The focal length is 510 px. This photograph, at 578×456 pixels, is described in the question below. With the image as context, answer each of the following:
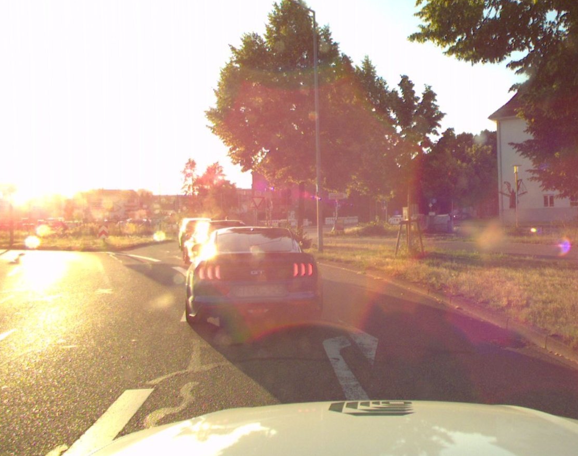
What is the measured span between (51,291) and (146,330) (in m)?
5.51

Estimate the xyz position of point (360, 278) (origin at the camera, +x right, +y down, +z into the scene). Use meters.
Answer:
(1.90, 1.25, 12.84)

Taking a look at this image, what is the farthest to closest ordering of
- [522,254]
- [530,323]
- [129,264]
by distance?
1. [129,264]
2. [522,254]
3. [530,323]

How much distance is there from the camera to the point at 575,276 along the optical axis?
10854mm

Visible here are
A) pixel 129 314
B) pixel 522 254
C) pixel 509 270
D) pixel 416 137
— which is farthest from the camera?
pixel 522 254

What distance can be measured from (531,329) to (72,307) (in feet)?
25.7

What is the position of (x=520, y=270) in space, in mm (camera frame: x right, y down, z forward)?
(5731, 1054, 11818)

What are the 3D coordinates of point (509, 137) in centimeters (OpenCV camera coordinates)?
(2445, -989, 5256)

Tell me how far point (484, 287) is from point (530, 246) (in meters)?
11.2

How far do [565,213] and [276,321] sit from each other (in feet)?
168

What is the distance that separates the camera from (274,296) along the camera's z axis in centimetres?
665

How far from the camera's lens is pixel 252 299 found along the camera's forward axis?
6645mm

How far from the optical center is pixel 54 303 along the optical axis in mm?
10456

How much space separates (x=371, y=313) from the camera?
8056mm

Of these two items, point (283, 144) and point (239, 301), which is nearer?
point (239, 301)

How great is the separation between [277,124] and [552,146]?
1114 cm

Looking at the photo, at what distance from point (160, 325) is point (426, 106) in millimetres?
10270

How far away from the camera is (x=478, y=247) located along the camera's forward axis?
19.8 meters

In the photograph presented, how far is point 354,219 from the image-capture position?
7869 centimetres

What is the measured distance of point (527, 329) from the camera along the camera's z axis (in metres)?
6.10

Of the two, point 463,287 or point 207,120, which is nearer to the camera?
point 463,287

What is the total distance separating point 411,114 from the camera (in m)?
15.3

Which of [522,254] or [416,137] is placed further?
[522,254]
